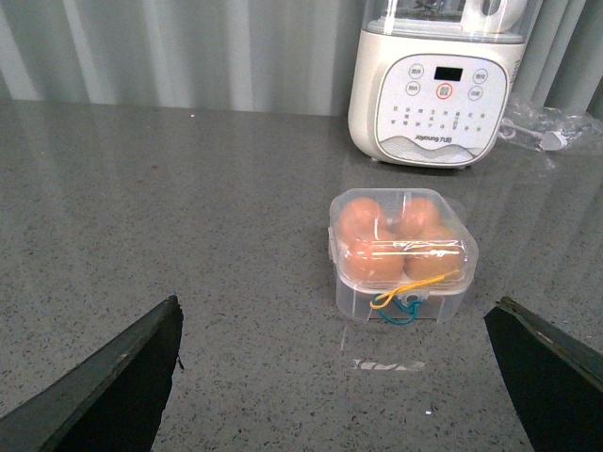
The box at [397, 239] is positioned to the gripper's right.
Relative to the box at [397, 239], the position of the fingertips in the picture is lower.
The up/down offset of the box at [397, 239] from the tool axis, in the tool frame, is 7.0 cm down.
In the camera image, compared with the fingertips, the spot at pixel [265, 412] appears lower.
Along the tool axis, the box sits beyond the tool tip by 15.4 cm.
